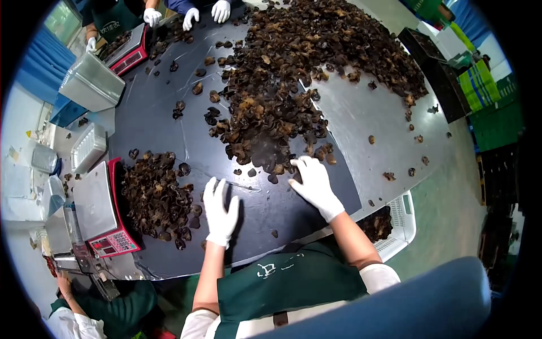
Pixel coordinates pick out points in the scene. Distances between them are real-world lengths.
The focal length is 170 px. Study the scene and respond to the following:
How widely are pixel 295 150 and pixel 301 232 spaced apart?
232mm

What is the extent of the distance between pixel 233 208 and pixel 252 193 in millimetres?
86

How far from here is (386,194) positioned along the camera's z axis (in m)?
0.458

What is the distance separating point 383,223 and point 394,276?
784mm

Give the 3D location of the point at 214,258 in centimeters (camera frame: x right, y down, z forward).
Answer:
(-11.5, 20.0, 35.3)

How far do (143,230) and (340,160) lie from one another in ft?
2.145

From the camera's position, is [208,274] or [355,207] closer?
[208,274]

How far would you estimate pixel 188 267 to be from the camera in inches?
17.48

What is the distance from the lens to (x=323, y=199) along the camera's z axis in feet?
1.249

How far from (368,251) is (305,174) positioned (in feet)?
0.794

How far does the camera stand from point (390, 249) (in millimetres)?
697

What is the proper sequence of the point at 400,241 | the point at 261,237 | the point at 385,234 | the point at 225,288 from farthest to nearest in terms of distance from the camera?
the point at 385,234
the point at 400,241
the point at 261,237
the point at 225,288

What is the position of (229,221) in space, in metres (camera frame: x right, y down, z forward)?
(-0.080, 0.112, 0.377)

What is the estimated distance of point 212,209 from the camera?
388mm

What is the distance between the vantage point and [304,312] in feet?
0.627

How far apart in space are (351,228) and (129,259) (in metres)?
0.730

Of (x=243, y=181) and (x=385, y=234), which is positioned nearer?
(x=243, y=181)

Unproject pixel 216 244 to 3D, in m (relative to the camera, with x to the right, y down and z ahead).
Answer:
(-0.108, 0.164, 0.361)

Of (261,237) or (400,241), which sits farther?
(400,241)

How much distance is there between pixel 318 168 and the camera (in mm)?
418

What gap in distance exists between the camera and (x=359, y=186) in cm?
46.3

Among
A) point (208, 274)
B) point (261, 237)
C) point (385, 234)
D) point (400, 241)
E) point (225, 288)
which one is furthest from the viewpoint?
point (385, 234)

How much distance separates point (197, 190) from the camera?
45.9 centimetres
